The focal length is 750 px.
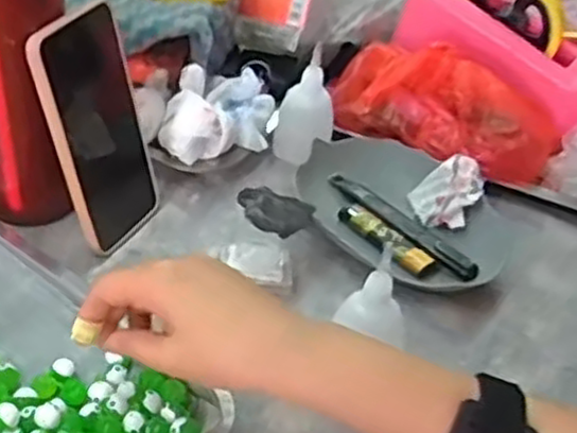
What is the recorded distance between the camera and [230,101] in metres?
0.616

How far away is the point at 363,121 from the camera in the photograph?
63.5 cm

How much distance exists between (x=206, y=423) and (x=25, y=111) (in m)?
0.235

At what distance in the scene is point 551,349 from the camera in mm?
518

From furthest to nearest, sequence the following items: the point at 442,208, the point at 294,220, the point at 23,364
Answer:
the point at 442,208 > the point at 294,220 > the point at 23,364

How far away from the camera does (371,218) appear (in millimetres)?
574

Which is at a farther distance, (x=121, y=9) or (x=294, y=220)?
(x=121, y=9)

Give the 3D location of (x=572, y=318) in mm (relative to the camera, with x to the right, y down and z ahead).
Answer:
(187, 72, 546)

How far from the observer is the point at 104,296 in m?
0.373

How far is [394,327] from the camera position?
1.466 ft

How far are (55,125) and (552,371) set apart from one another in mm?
351

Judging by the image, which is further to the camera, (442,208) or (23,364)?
(442,208)

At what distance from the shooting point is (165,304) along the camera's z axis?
35.7 cm

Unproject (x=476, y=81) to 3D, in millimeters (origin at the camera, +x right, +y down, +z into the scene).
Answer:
(138, -101, 625)

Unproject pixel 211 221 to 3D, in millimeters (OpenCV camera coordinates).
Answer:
(-60, 4, 575)

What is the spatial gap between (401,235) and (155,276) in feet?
0.830

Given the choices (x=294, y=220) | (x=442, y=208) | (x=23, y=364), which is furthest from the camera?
(x=442, y=208)

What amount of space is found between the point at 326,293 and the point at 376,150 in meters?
0.155

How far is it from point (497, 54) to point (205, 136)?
0.249 meters

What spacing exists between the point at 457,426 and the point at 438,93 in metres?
0.341

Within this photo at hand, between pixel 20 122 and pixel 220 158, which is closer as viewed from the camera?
pixel 20 122

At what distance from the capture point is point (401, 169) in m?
0.623

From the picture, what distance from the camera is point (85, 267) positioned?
52.2cm
